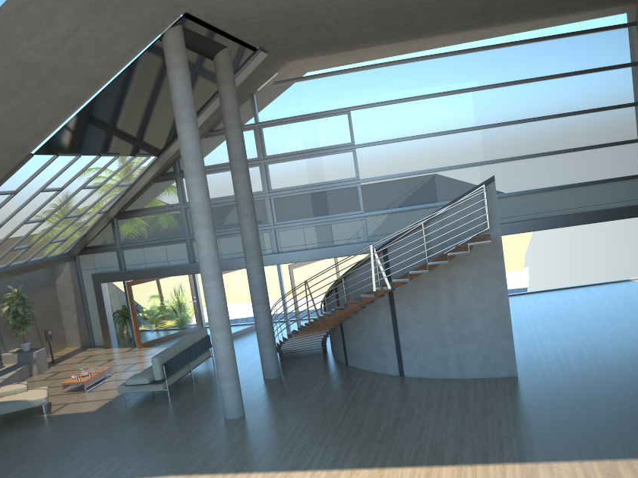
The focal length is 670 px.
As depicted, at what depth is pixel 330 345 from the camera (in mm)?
16447

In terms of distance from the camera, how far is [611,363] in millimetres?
12118

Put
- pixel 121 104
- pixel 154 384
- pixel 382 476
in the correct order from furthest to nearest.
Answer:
pixel 154 384 > pixel 121 104 > pixel 382 476

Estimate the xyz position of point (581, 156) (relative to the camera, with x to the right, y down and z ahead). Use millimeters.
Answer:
(6607, -2071, 17071)

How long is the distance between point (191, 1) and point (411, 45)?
8055mm

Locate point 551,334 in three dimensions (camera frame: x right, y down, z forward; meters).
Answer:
(5.03, 2.08, 14.54)

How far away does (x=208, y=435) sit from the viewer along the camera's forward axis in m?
11.3

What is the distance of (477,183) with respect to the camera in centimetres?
1726

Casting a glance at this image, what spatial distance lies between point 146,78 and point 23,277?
9.73 m

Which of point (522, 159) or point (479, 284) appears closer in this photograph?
point (479, 284)

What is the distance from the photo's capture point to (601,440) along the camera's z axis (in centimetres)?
899

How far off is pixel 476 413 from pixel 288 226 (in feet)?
28.1

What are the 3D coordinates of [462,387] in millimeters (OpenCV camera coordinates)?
(2564, 2646, 11953)

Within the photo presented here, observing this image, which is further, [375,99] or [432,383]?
[375,99]

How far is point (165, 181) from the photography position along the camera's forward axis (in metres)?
18.9

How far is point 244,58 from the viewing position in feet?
49.0

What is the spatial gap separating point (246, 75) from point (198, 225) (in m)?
5.45

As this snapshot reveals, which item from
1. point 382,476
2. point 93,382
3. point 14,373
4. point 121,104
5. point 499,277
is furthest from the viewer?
point 14,373

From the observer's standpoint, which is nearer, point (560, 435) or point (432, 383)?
point (560, 435)

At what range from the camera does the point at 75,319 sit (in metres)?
20.9

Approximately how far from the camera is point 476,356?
12259mm

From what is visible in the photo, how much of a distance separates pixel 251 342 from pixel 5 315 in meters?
6.97

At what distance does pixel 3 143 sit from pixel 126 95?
2.42 metres
